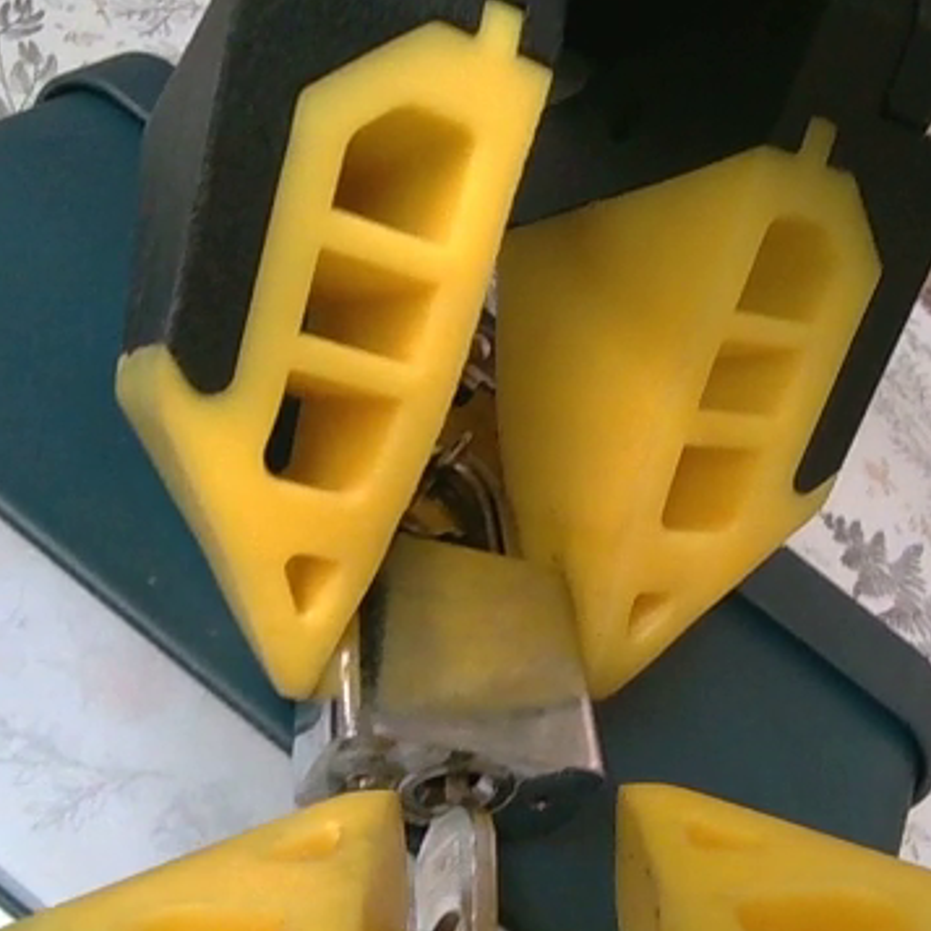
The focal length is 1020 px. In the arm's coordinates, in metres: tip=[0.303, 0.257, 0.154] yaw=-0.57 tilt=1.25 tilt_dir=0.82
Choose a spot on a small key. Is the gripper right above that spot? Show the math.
Small key: at (455, 887)
Going straight down, the gripper lands at: (497, 848)
Offset right in the picture ≈ -0.005 m
Offset up in the picture ≈ -0.004 m
Picture right, in the arm's axes = (cos(yaw), sin(yaw)) = (cos(-0.57), sin(-0.57)) = (0.842, -0.540)
Picture up, in the arm's axes = (-sin(yaw), cos(yaw)) = (0.540, 0.842)
Move = offset right · picture right + offset up · picture up = -0.005 · (0.842, -0.540) + (-0.004) · (0.540, 0.842) = (-0.006, -0.001) m
Goal = tip + move = (0.303, 0.257) + (-0.006, -0.001) = (0.297, 0.256) m
Distance to move = √((-0.006)² + (-0.001)²) = 0.006 m
Lined up (within 0.02 m)? 0.006 < 0.02, so yes
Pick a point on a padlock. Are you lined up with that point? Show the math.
Padlock: at (488, 645)
Going straight down, the gripper lands at: (497, 848)
Offset right in the picture ≈ -0.004 m
Offset up in the picture ≈ 0.019 m
Picture right, in the arm's axes = (cos(yaw), sin(yaw)) = (cos(-0.57), sin(-0.57)) = (0.842, -0.540)
Picture up, in the arm's axes = (-sin(yaw), cos(yaw)) = (0.540, 0.842)
Move = offset right · picture right + offset up · picture up = -0.004 · (0.842, -0.540) + 0.019 · (0.540, 0.842) = (0.007, 0.018) m
Goal = tip + move = (0.303, 0.257) + (0.007, 0.018) = (0.310, 0.275) m
Distance to move = √(0.007² + 0.018²) = 0.019 m
Lined up (within 0.02 m)? 0.019 < 0.02, so yes
